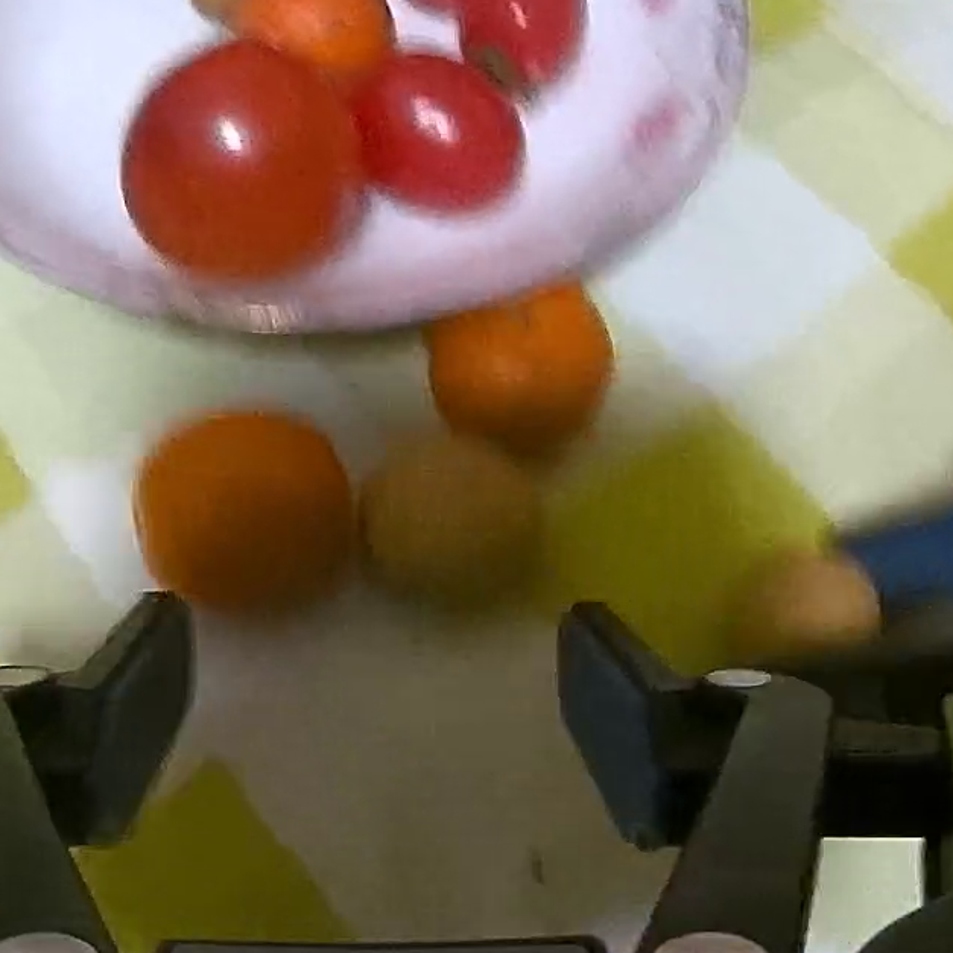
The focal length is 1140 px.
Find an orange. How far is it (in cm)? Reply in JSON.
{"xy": [237, 500], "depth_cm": 16.2}
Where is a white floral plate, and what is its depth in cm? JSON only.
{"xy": [35, 6], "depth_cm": 23.9}
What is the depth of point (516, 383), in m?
0.183
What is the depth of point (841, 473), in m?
0.196
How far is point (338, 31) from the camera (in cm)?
20.9
